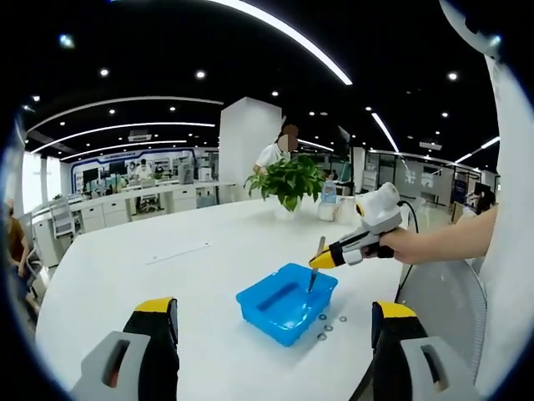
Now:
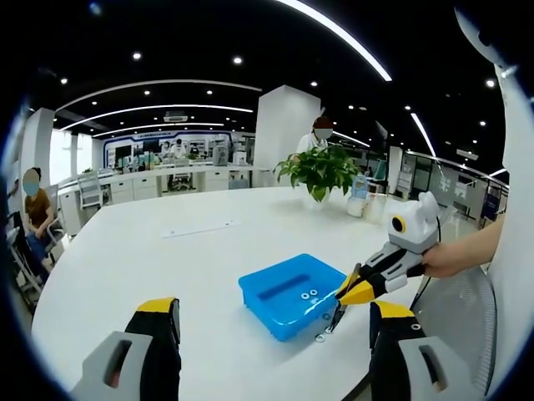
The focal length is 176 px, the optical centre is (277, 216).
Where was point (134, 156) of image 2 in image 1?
[101, 179]
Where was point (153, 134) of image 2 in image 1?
[118, 155]
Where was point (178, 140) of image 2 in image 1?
[143, 160]
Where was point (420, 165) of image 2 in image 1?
[384, 162]
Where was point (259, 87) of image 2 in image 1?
[220, 100]
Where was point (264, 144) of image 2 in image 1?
[228, 159]
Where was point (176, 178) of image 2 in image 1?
[144, 200]
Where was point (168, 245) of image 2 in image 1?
[153, 271]
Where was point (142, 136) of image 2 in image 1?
[107, 158]
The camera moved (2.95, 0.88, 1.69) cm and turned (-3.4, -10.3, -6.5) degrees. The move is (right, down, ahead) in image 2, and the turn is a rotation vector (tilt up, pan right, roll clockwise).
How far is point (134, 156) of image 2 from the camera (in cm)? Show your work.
Same point in image 1: (101, 179)
Lens distortion: too large to triangulate
Depth by eye: about 391.5 cm
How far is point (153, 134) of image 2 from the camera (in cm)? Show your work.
Same point in image 1: (118, 155)
Lens distortion: too large to triangulate
Depth by eye: about 438.1 cm
